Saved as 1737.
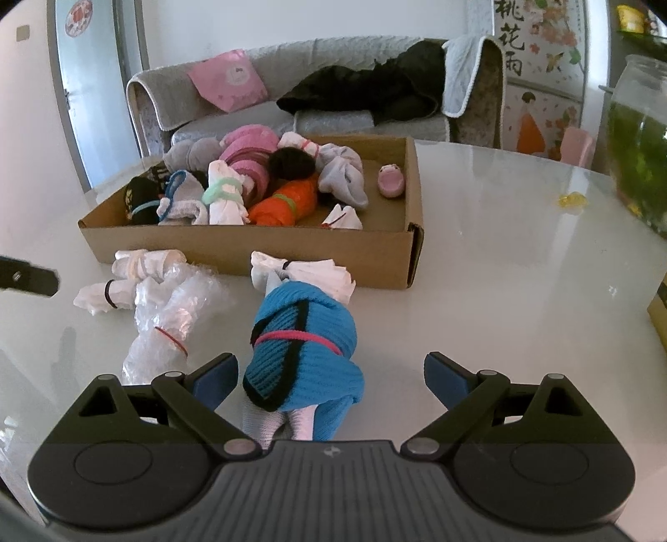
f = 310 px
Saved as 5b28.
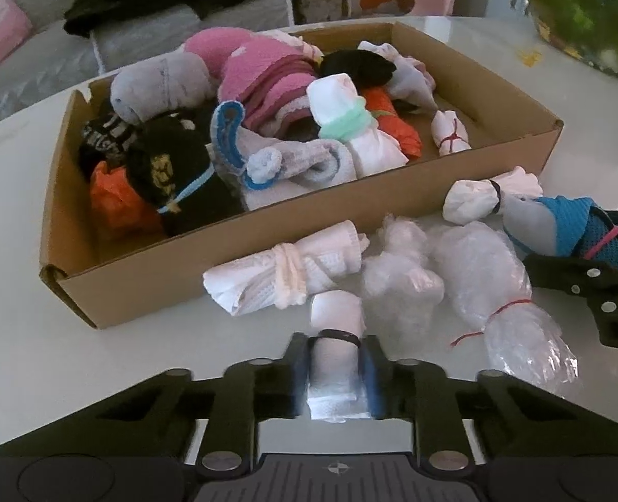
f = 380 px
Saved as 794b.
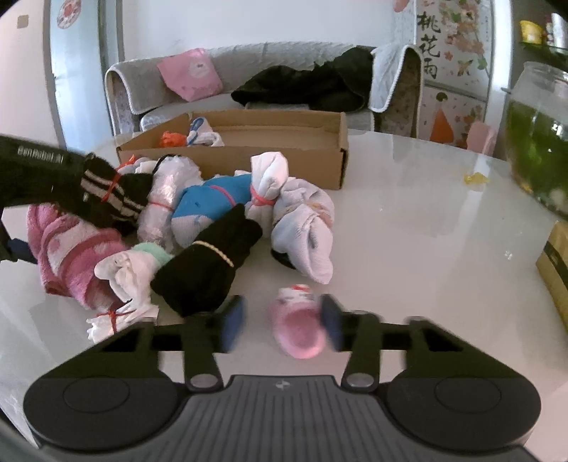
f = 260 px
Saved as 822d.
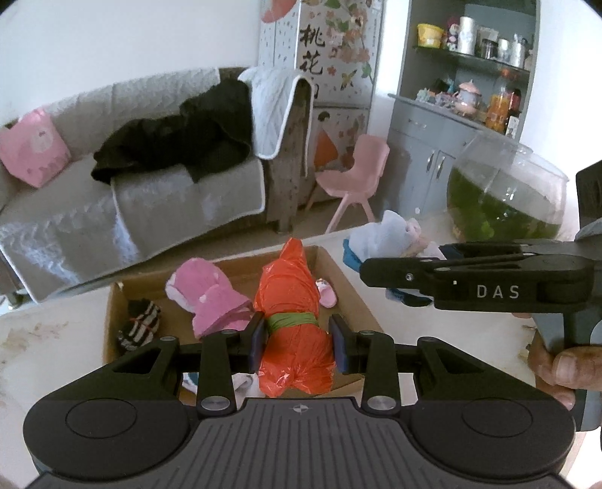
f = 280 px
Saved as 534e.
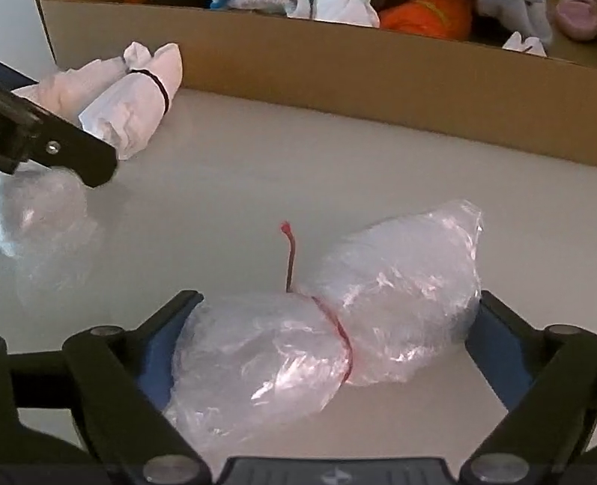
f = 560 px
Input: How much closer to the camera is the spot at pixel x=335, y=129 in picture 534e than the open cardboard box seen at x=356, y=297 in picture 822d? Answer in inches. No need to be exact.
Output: 5 inches
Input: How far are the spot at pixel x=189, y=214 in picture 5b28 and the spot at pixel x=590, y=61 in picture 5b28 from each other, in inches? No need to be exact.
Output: about 26 inches
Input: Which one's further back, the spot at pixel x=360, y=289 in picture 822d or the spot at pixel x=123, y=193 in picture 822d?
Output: the spot at pixel x=123, y=193 in picture 822d
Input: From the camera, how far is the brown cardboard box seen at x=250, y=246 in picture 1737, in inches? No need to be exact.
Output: about 8 inches
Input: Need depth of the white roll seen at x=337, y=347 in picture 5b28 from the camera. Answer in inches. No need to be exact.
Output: about 5 inches
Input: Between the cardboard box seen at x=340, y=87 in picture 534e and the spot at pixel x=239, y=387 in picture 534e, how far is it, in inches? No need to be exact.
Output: about 6 inches
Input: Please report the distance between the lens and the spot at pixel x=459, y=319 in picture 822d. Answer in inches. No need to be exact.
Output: about 16 inches
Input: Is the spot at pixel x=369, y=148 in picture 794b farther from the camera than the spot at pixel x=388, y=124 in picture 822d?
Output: no
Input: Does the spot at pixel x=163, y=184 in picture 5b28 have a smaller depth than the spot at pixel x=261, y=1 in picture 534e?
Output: yes
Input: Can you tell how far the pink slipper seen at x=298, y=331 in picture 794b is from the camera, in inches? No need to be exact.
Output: about 5 inches
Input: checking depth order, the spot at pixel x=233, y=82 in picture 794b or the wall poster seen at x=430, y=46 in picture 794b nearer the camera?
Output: the wall poster seen at x=430, y=46 in picture 794b
